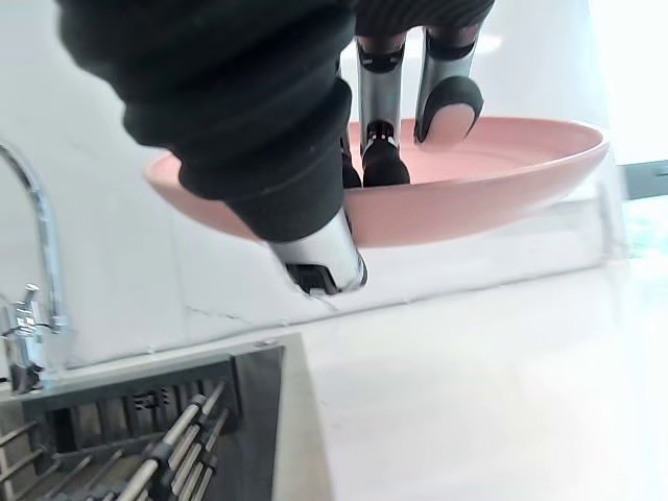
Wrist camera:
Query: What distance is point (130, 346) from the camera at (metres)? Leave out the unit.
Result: 0.487
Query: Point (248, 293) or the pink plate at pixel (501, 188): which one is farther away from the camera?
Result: point (248, 293)
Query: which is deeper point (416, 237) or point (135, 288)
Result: point (135, 288)
